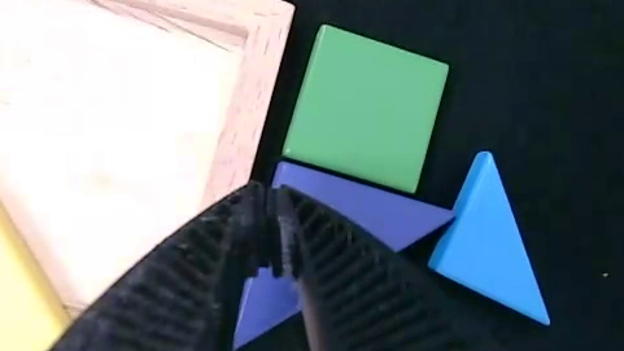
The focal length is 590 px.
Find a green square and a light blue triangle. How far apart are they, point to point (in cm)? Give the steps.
Green square: pixel (369, 96), depth ~ 15.0 cm
Light blue triangle: pixel (481, 254), depth ~ 15.2 cm
Gap in the image plane ~ 5.0 cm
Depth gap = 15.2 - 15.0 = 0.2 cm
Straight-line distance = sqrt(gap in the image plane**2 + depth gap**2) = sqrt(5.0**2 + 0.2**2) = 5.0 cm
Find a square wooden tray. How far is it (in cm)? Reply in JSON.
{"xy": [97, 80], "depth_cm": 14.8}
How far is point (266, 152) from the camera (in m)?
0.15
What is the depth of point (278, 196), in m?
0.13
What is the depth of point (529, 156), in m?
0.16
